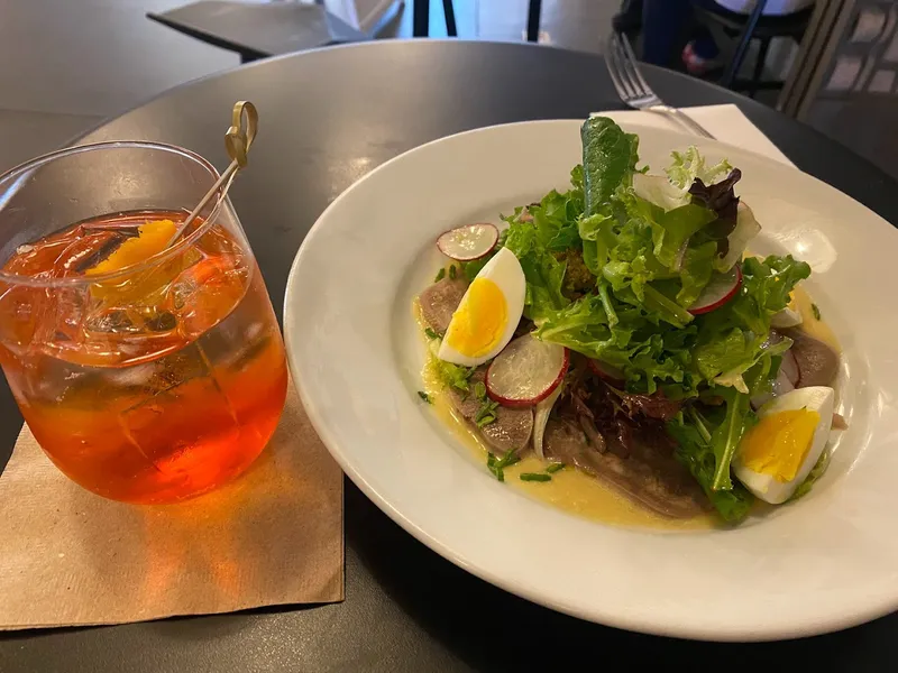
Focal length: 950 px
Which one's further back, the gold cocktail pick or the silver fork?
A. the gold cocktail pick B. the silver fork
B
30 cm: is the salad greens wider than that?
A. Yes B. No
B
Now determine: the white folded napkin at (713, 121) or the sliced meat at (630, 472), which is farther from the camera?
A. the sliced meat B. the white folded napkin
B
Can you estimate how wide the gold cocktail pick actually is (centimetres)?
0.9 cm
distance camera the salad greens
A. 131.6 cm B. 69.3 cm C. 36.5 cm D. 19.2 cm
C
